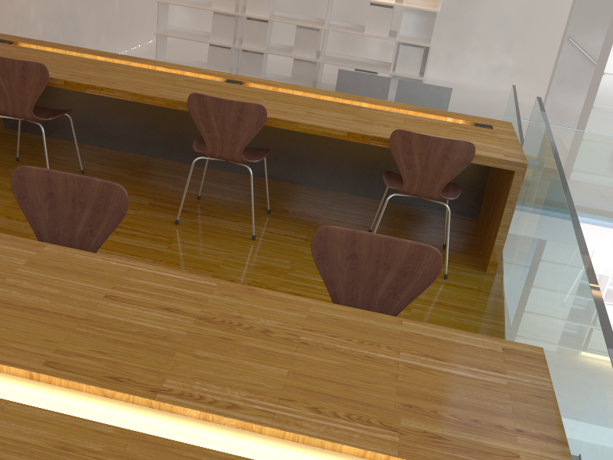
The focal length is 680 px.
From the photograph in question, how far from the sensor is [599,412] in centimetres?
141

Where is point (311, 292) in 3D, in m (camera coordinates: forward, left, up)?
(3.04, -0.02, -0.28)

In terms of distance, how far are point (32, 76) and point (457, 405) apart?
108 inches

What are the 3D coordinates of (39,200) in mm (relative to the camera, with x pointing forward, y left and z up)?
(2139, 848, 95)

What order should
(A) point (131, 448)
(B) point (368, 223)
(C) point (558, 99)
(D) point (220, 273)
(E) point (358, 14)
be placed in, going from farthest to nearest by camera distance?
(E) point (358, 14)
(C) point (558, 99)
(B) point (368, 223)
(D) point (220, 273)
(A) point (131, 448)

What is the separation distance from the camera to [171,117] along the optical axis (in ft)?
13.7

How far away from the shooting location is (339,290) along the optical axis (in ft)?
6.78

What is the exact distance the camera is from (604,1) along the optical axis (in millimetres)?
8318

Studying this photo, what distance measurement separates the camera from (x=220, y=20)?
7.06 metres

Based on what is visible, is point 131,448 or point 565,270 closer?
point 131,448

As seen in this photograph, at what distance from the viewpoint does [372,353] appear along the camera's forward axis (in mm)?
1610

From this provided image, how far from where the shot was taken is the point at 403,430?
1380 mm

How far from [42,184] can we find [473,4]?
9507 millimetres

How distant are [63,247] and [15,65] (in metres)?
1.84

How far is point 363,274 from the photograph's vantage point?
2.05 m

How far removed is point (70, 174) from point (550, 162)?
187 centimetres

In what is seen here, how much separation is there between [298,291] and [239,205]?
36.8 inches

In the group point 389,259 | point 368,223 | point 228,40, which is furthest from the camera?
point 228,40

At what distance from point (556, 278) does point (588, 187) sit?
4206mm

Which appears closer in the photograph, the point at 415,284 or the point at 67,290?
the point at 67,290

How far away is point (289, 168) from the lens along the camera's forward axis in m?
4.18

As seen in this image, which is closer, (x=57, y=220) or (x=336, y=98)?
(x=57, y=220)

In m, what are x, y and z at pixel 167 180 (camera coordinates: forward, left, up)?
(3.99, 0.82, 0.29)
